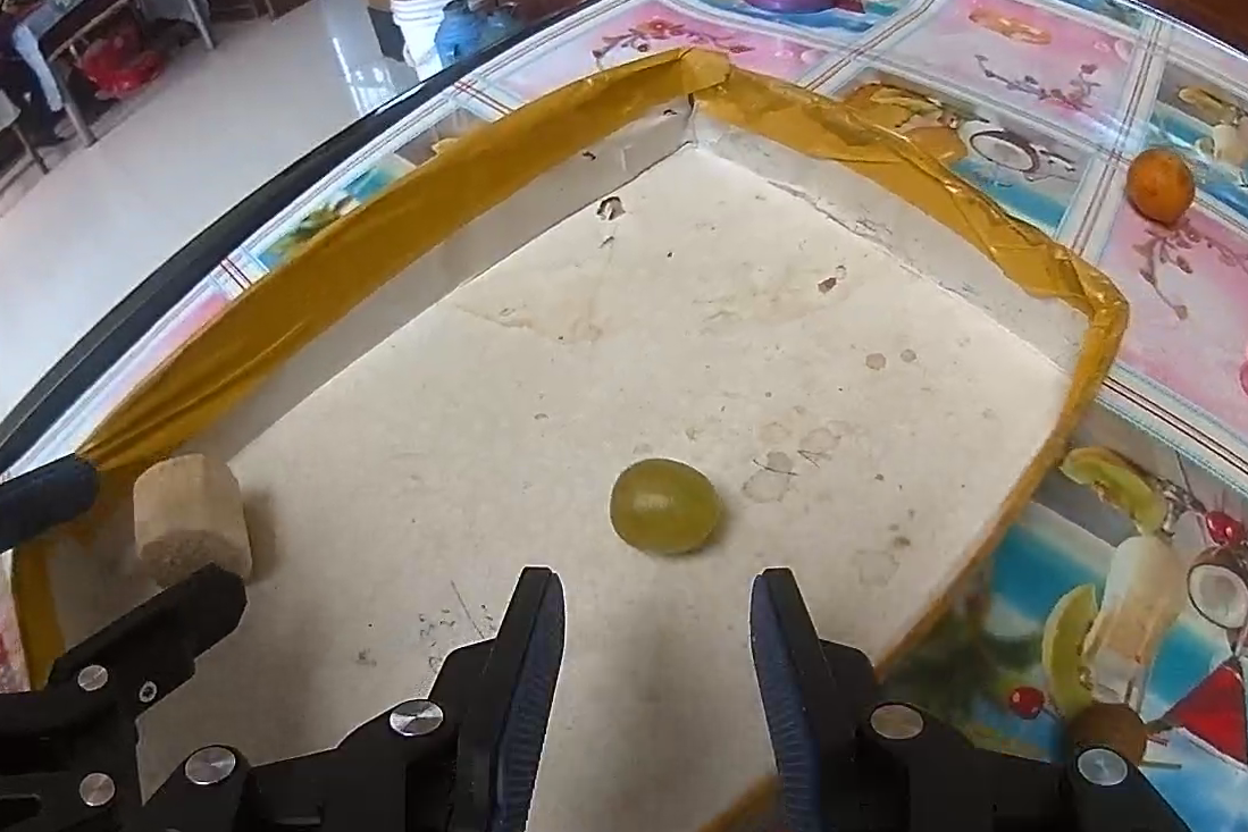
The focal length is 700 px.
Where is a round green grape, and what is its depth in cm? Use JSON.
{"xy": [667, 506], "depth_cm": 16.4}
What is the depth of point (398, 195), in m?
0.20
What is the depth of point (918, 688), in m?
0.15
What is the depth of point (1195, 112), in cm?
28.3
